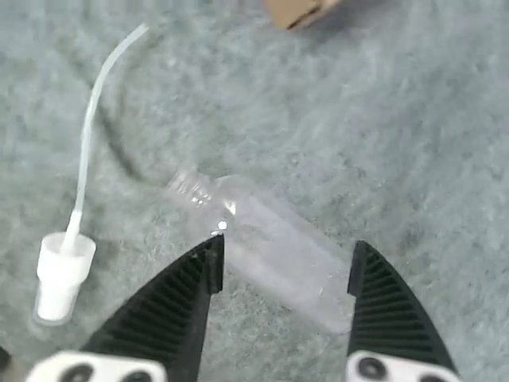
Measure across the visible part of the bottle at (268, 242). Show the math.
Actual size ~ 4.7 cm
Edge pixels: (243, 277), (291, 212)
Apparent size = sqrt((291 - 243)**2 + (277 - 212)**2) = 81 px
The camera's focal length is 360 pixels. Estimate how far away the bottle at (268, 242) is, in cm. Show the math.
Depth = focal length * actual size / apparent size = 360 * 4.7 / 81 = 20.9 cm
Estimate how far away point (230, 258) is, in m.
0.203
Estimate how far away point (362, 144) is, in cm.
19.9
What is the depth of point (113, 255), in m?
0.190
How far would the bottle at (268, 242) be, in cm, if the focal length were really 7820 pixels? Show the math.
Depth = focal length * actual size / apparent size = 7820 * 4.7 / 81 = 453.8 cm
